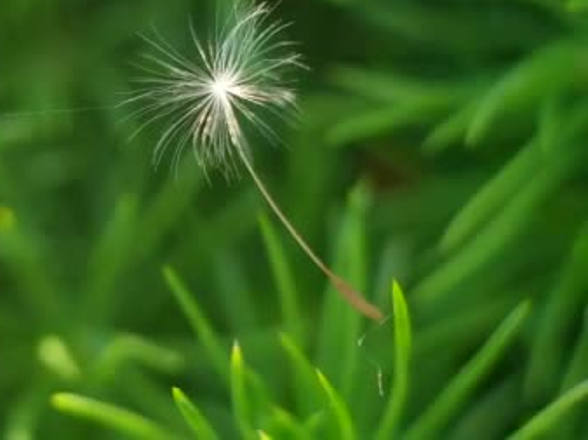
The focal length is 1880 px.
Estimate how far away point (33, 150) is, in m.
0.10
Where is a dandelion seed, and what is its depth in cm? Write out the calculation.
Location: (230, 108)
Opposite edges: (195, 39), (369, 317)
Apparent size = √((369 − 195)² + (317 − 39)²) = 328 px
Physical size ≈ 1.5 cm
Distance = focal length × physical size ÷ apparent size = 1880 × 1.5 ÷ 328 = 8.6 cm
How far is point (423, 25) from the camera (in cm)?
9.3
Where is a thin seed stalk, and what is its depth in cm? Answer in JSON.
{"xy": [308, 251], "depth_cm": 8.0}
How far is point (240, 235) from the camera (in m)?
0.10
